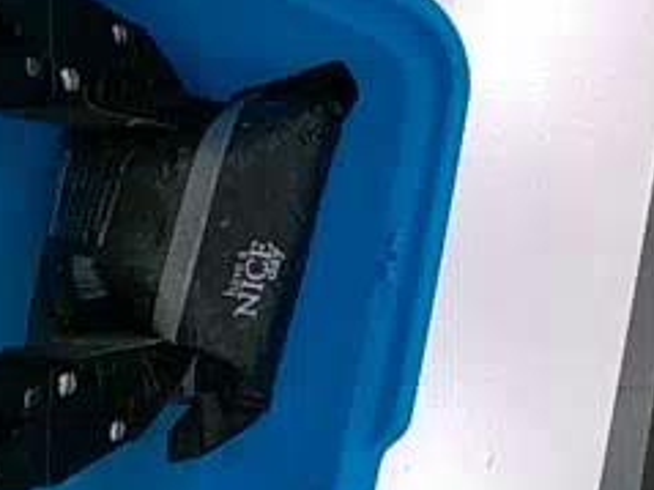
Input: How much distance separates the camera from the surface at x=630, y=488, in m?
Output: 1.415
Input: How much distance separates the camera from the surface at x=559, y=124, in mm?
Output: 270
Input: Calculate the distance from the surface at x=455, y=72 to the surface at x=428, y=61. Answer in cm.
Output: 0.8
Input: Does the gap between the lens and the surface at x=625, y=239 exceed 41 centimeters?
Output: No
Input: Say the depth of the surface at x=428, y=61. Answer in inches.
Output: 6.1
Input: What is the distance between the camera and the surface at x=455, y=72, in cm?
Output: 15.3
